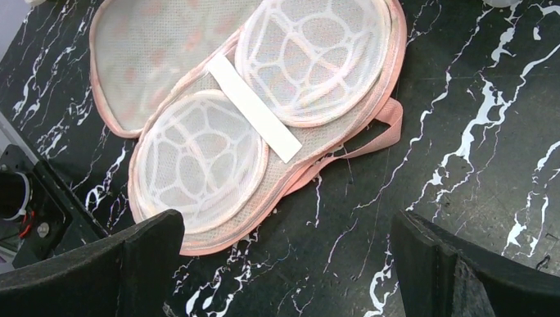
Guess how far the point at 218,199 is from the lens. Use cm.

34.4cm

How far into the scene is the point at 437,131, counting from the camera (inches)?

10.8in

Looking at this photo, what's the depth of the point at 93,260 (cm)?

8.9cm

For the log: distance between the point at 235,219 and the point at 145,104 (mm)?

210mm

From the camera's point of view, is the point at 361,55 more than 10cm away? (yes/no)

Yes

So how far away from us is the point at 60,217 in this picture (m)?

0.461m

